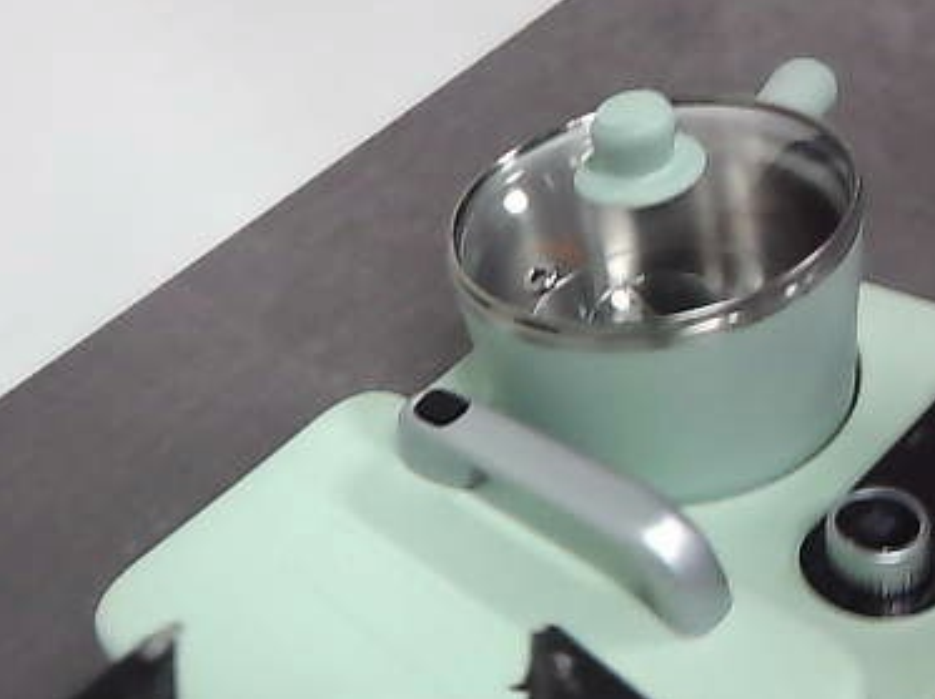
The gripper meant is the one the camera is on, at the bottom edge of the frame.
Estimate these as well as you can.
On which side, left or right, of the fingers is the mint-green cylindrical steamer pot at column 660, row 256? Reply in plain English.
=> The mint-green cylindrical steamer pot? right.
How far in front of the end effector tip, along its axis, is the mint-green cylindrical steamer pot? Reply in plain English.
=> That'd be 32.2 cm.
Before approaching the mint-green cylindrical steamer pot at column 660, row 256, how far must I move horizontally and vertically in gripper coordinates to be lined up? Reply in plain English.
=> It's 11.7 cm right and 3.2 cm down in the gripper's frame.
